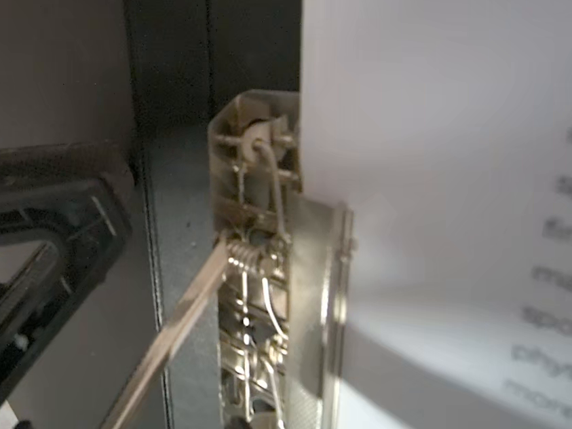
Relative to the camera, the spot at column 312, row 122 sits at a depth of 0.09 m.
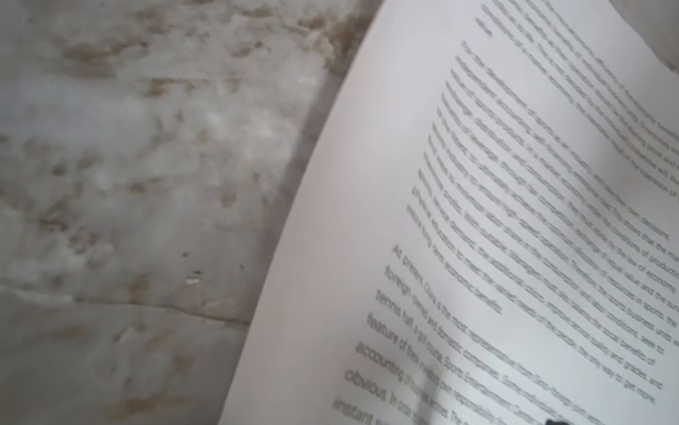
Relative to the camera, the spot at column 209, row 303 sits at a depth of 0.10 m.
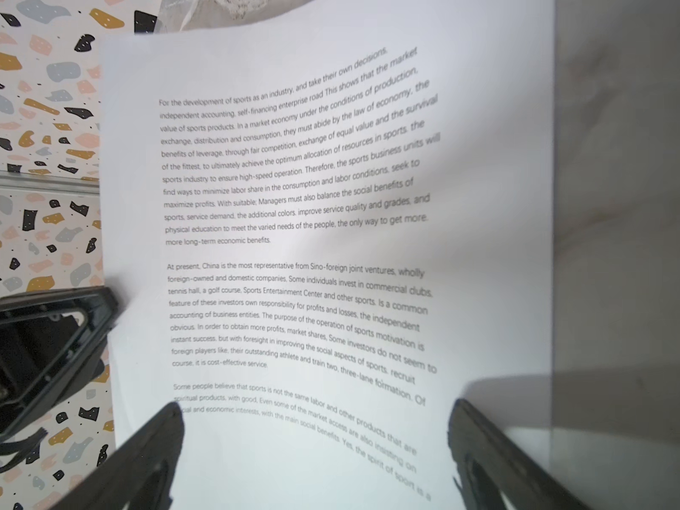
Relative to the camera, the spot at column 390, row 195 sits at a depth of 0.11 m.
